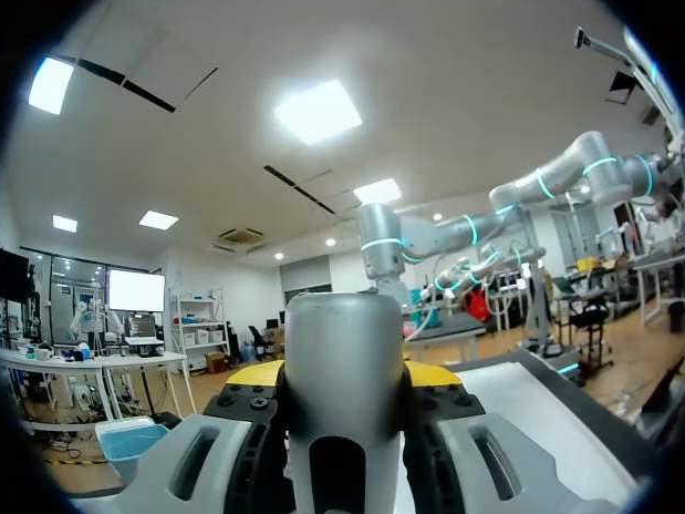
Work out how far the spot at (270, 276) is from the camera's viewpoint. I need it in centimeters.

625.5 cm

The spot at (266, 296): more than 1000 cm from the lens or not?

nope

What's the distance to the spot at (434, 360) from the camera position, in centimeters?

286.0 cm

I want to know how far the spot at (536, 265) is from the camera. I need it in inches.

62.7 in

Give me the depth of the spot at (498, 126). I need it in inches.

75.7 in

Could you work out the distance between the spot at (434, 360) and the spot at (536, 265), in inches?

76.1 in

